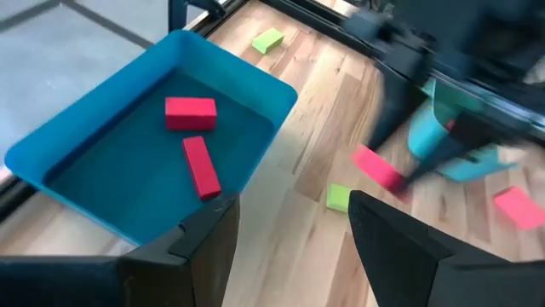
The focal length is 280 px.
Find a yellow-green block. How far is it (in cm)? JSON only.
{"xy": [267, 41], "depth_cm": 48.7}
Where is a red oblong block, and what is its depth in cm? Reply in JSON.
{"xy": [201, 166], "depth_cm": 31.9}
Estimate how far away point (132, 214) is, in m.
0.287
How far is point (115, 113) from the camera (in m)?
0.327
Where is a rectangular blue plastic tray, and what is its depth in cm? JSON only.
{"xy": [100, 159], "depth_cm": 30.7}
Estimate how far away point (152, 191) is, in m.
0.305
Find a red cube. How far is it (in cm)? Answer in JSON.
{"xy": [190, 112], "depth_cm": 33.5}
